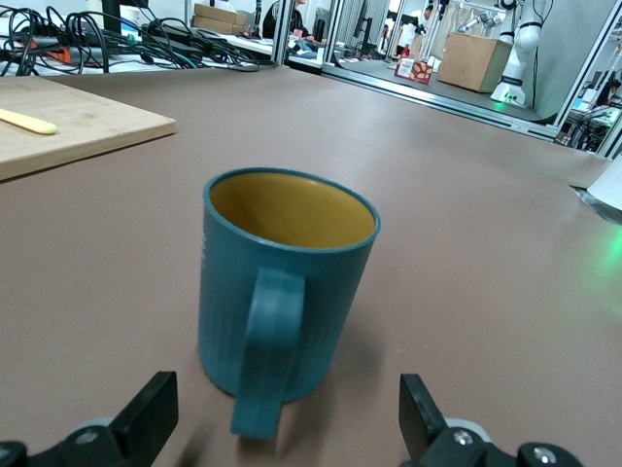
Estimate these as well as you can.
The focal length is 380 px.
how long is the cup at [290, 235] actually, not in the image around 119 mm
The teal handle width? around 17 mm
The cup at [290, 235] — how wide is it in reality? around 70 mm
